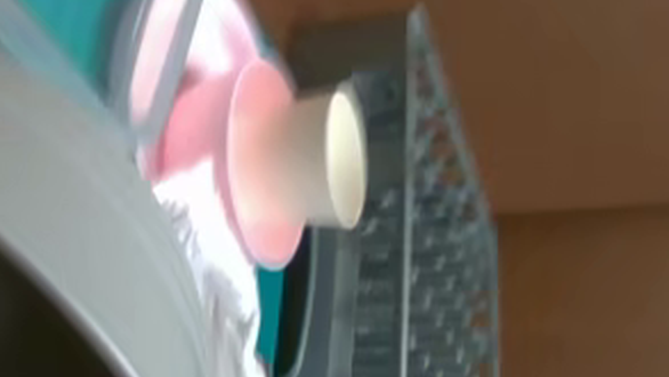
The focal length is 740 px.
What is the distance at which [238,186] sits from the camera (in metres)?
0.400

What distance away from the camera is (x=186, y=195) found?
0.381 metres

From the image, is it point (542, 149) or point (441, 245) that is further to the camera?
point (542, 149)

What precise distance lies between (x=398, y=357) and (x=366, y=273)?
6.3 cm

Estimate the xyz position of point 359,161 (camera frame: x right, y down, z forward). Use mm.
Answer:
(12, -16, 434)

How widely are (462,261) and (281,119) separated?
1.793 feet

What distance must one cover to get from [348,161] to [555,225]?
2.962ft

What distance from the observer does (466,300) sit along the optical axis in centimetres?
90.3

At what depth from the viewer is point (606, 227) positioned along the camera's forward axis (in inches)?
48.41

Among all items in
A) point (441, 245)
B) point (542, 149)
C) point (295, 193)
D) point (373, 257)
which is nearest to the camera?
point (295, 193)

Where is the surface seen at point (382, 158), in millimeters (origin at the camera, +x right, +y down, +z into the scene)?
(33, -22, 560)

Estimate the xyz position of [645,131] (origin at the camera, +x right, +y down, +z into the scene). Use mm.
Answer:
(373, -70, 984)

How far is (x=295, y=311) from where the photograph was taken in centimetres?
51.8

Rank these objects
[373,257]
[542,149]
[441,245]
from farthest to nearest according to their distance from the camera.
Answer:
[542,149] → [441,245] → [373,257]

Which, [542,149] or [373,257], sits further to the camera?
[542,149]

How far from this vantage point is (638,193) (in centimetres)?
113.1

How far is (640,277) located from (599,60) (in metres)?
0.452

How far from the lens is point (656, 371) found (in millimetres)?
1133

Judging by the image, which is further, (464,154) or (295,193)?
(464,154)

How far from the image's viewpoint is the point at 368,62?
1.981ft

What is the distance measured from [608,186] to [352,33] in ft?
2.059

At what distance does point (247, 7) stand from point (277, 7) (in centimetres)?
5.8

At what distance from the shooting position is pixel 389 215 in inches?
21.20
